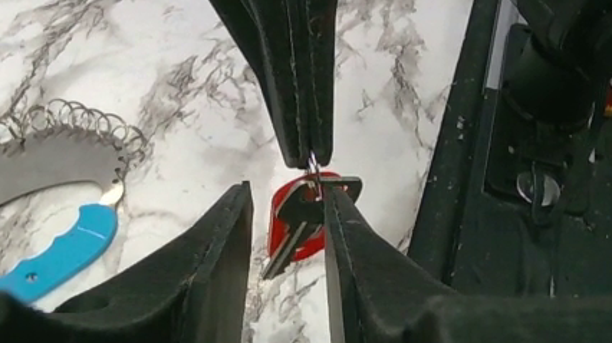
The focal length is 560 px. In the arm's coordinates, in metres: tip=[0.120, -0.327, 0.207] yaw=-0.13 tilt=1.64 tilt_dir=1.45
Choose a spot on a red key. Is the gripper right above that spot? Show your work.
Red key: pixel (300, 217)
Where the gripper would land: (285, 231)
Offset right in the picture ≈ 0.005 m
Offset up in the picture ≈ 0.004 m
Picture right, in the arm's axes = (cos(yaw), sin(yaw)) = (cos(-0.13), sin(-0.13)) = (0.992, -0.130)
Picture up, in the arm's axes = (-sin(yaw), cos(yaw)) = (0.130, 0.992)
Move = offset right · picture right + offset up · picture up = 0.005 · (0.992, -0.130) + 0.004 · (0.130, 0.992) = (0.005, 0.003) m
New position = tip + move = (0.120, -0.327) + (0.005, 0.003) = (0.125, -0.324) m
Distance to move = √(0.005² + 0.003²) = 0.006 m
Lined up (within 0.02 m)? 0.006 < 0.02, so yes
